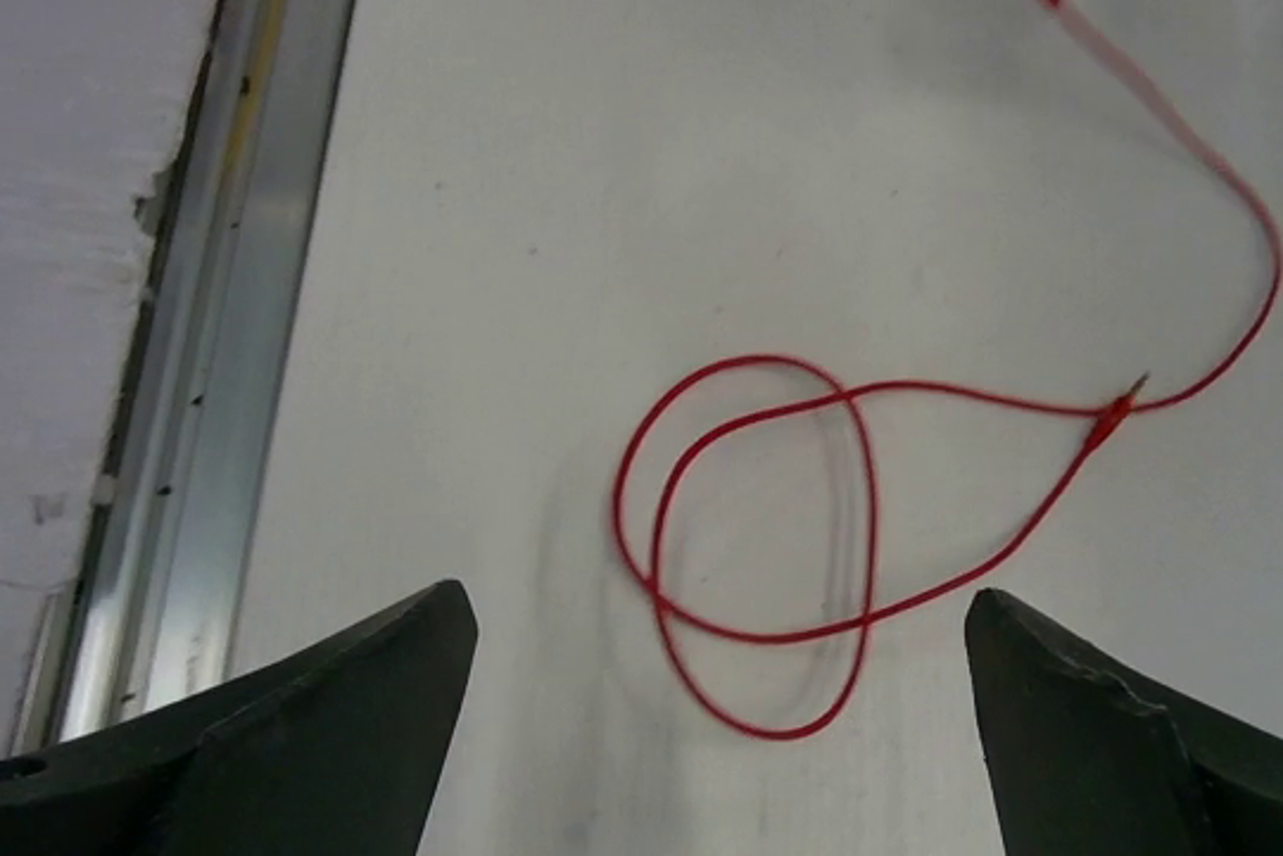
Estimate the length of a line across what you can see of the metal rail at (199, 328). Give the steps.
True size ≈ 4.0 cm
Edge pixels: (151, 318), (285, 348)
Apparent size = √((285 − 151)² + (348 − 318)²) = 137 px
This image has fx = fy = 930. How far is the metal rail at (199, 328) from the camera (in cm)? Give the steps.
Distance from the camera = focal length × true size / apparent size = 930 × 4.0 / 137 = 27.2 cm
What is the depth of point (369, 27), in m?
0.322
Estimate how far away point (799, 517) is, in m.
0.313
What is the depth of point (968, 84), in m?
0.381
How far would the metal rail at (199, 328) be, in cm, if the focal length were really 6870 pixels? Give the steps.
Distance from the camera = focal length × true size / apparent size = 6870 × 4.0 / 137 = 200.6 cm
